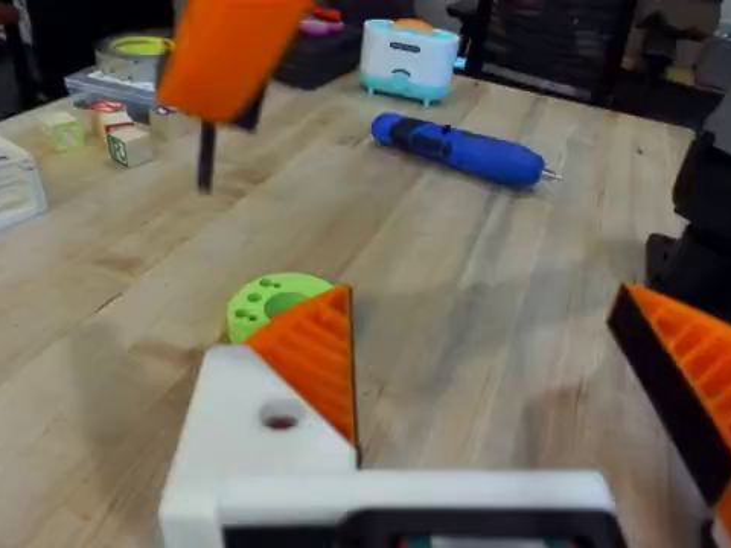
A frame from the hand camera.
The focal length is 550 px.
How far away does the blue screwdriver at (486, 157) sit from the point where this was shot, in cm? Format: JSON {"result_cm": 61.0}
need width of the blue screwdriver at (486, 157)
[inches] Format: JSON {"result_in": 1.7}
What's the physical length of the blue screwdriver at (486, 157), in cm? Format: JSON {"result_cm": 22.0}
